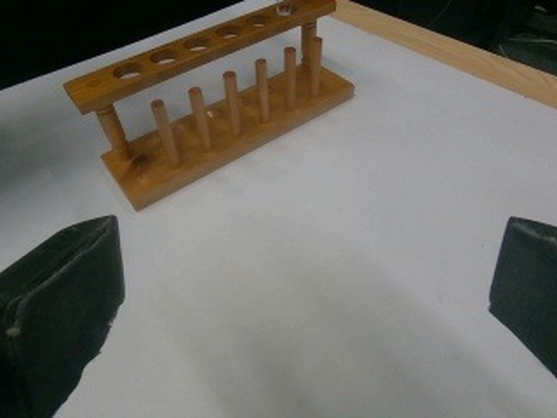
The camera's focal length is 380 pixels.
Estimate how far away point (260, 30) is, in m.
0.309
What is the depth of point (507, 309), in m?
0.082
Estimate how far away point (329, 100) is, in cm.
36.4
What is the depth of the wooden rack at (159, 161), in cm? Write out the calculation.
Actual size ≈ 19.6 cm
Edges: (110, 142), (320, 37)
Size in pixels = √((320 − 110)² + (142 − 37)²) = 235 px
Depth = focal length × actual size ÷ size in pixels = 380 × 19.6 ÷ 235 = 31.7 cm
